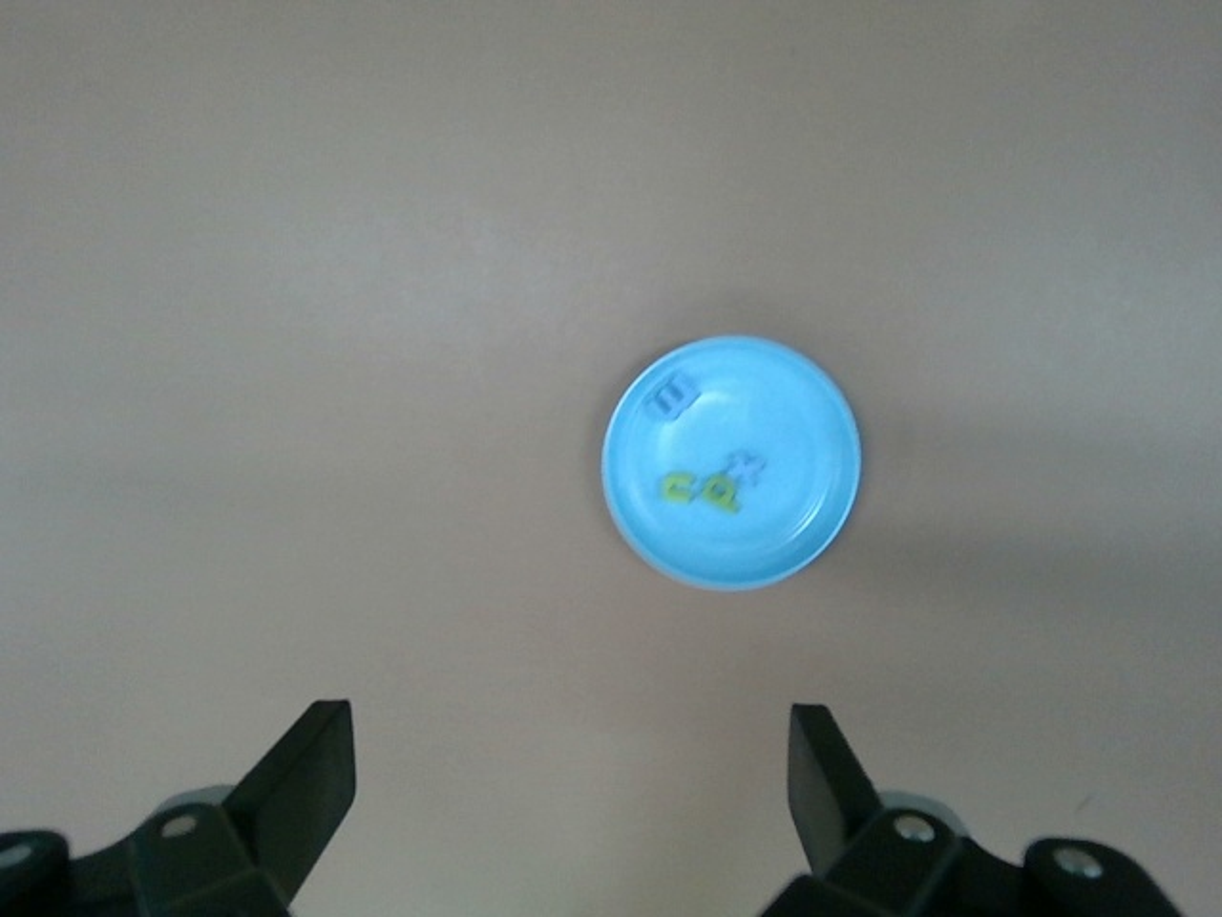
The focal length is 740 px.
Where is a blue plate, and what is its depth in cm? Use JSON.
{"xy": [732, 449], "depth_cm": 60.1}
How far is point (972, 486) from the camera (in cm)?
59.1
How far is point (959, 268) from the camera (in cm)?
56.7
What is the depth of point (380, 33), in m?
0.584
